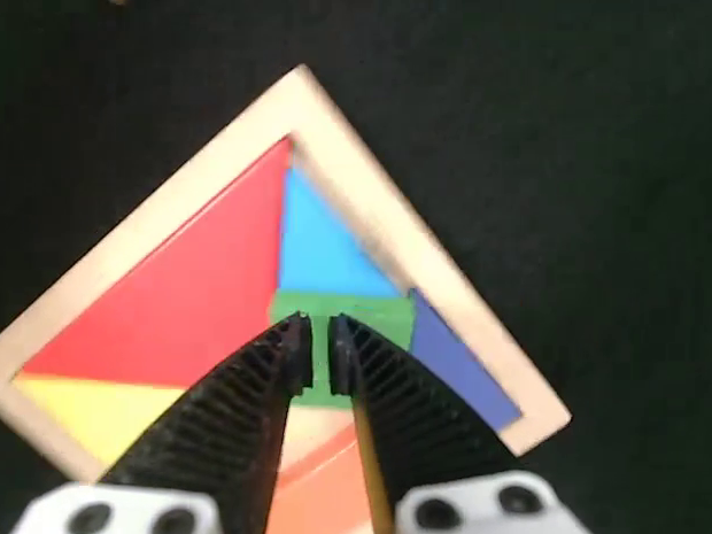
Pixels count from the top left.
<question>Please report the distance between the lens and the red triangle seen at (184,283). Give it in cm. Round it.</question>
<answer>roughly 14 centimetres</answer>
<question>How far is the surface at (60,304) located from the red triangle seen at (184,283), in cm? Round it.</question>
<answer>roughly 3 centimetres</answer>
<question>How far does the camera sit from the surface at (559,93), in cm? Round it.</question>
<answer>roughly 13 centimetres</answer>
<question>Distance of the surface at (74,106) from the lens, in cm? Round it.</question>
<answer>roughly 13 centimetres</answer>
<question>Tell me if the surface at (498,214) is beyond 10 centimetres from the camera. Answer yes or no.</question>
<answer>yes</answer>
